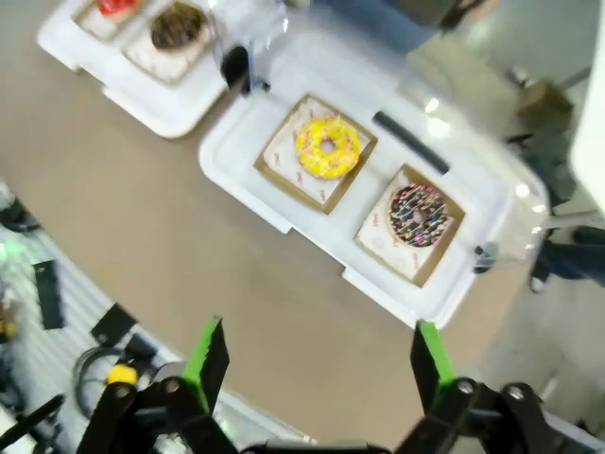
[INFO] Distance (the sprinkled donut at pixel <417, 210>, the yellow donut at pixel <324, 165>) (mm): 150
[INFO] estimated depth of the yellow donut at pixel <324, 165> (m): 0.478
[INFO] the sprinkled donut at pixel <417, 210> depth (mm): 485
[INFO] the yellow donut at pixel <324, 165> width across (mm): 92
